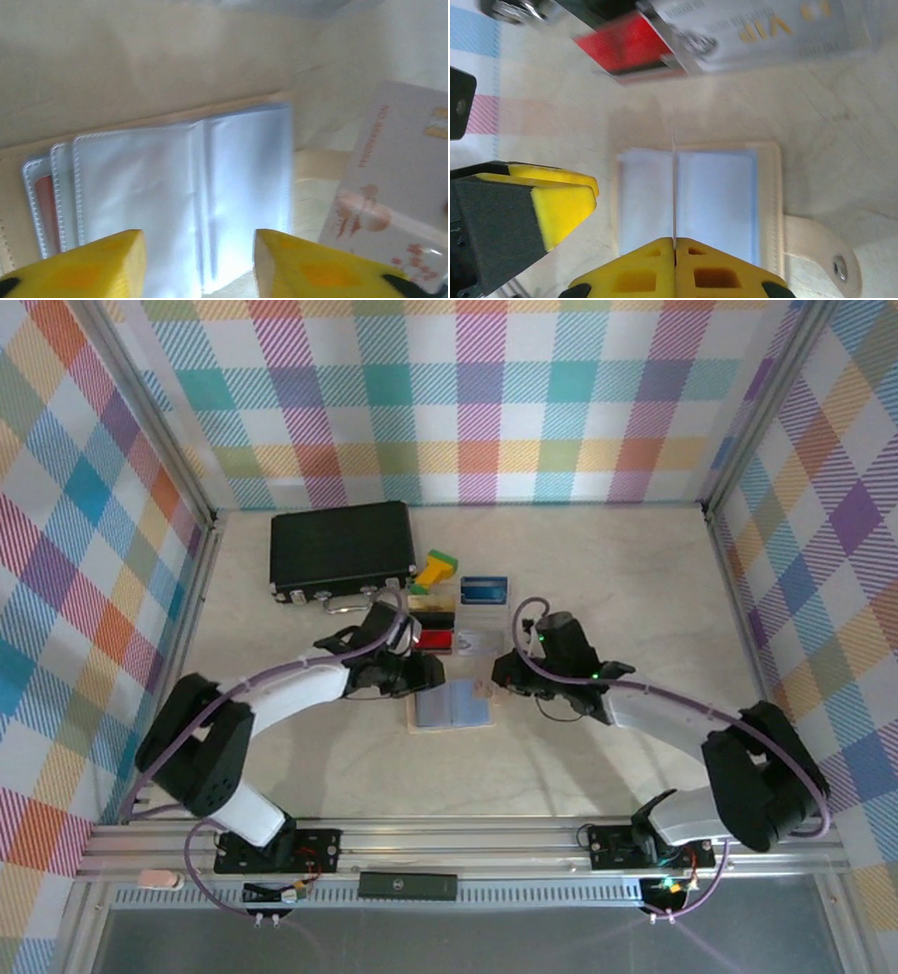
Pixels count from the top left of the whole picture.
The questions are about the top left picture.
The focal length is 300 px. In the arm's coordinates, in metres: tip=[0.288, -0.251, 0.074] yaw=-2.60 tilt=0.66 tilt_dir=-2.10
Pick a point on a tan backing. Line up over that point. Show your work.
Tan backing: at (12, 211)
Where the gripper would land: (135, 198)
Error right in the picture ≈ -0.046 m
Error up in the picture ≈ 0.002 m
Picture right, in the arm's axes = (cos(yaw), sin(yaw)) = (cos(-2.60), sin(-2.60)) = (-0.857, -0.516)
Picture up, in the arm's axes = (-sin(yaw), cos(yaw)) = (0.516, -0.857)
Move = error right · picture right + error up · picture up = -0.046 · (-0.857, -0.516) + 0.002 · (0.516, -0.857) = (0.040, 0.022) m
Target = tip + move = (0.288, -0.251) + (0.040, 0.022) = (0.328, -0.229) m
Distance to move = √(0.040² + 0.022²) = 0.046 m
Lined up already (within 0.02 m)? 0.046 ≥ 0.02, so no
